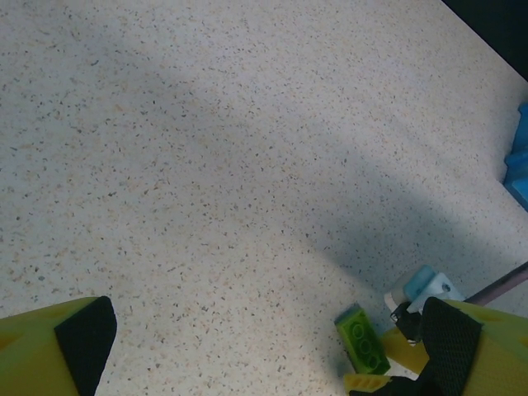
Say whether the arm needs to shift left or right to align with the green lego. right
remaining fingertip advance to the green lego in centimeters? 14.6cm
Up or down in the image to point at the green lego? down
